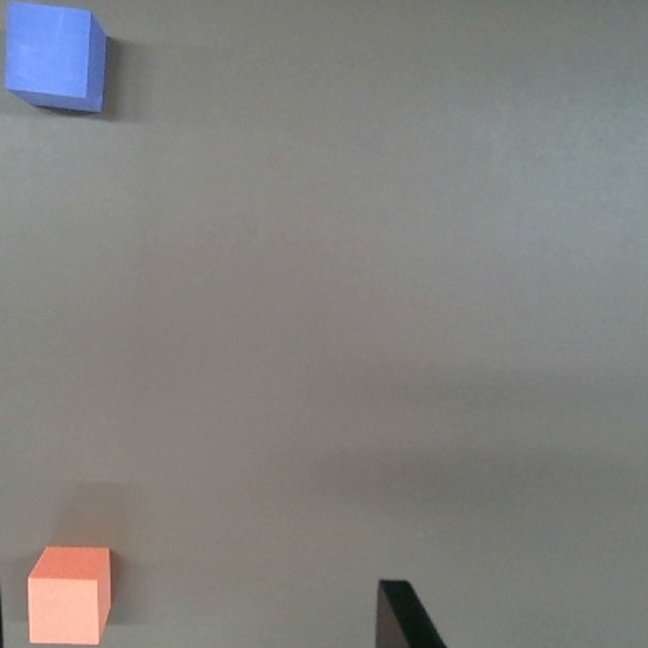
The image puts the orange block at (70, 582) at a depth of 54.5 cm.
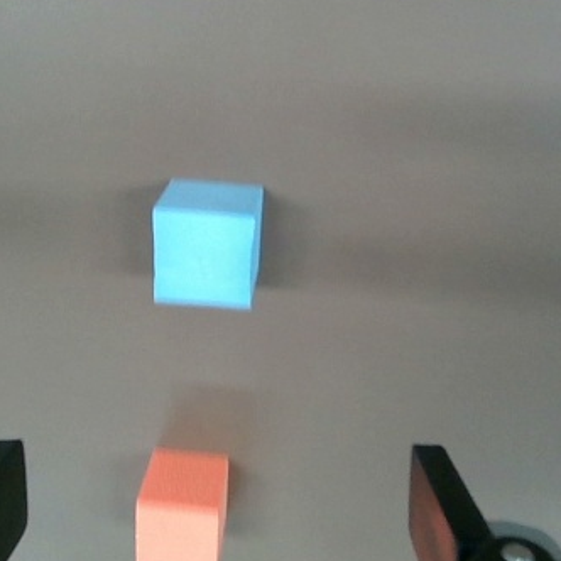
The image puts the blue block at (205, 222) at a depth of 37.7 cm.
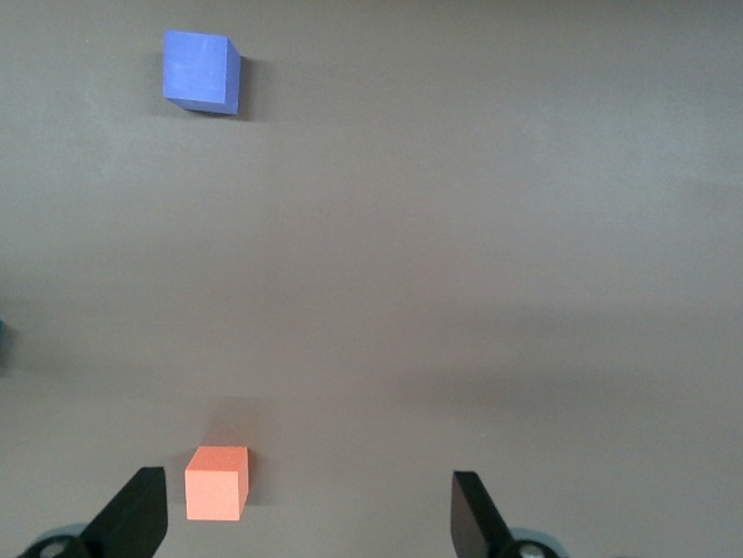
The image puts the blue block at (201, 62) at a depth of 45.0 cm.
